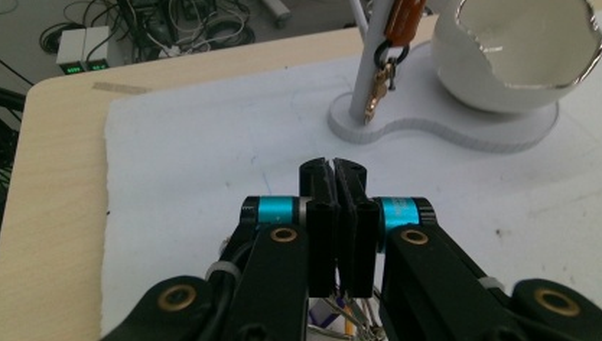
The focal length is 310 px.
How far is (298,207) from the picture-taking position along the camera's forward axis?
87 mm

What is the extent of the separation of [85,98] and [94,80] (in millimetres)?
31

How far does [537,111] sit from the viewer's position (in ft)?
1.06

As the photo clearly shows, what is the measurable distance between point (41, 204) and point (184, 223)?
0.460 feet

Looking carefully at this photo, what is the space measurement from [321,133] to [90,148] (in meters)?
0.23

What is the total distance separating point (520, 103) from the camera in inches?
10.79

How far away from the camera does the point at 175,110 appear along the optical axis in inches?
12.51

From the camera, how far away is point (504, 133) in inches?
11.96

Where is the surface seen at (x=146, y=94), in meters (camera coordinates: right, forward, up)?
(-0.163, 0.329, 0.080)

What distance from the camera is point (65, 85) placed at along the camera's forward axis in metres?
0.36

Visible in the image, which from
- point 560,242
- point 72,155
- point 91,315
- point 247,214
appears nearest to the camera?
point 247,214

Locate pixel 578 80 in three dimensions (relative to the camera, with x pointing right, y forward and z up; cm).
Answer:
(23.4, 26.3, 7.6)

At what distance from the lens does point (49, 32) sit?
1422 millimetres

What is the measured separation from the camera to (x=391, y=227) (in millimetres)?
83

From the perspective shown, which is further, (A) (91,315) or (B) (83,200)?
(B) (83,200)

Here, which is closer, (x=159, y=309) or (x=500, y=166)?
(x=159, y=309)

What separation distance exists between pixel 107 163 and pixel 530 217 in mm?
375

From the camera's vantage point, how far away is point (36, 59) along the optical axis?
1321 mm

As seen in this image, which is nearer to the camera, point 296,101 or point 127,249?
point 127,249

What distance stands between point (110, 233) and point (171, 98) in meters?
0.15

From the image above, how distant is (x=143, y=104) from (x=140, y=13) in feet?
3.94

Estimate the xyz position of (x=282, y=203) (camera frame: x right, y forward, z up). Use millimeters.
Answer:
(-5, 89, -9)

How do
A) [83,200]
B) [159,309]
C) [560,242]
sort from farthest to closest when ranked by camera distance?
1. [83,200]
2. [560,242]
3. [159,309]
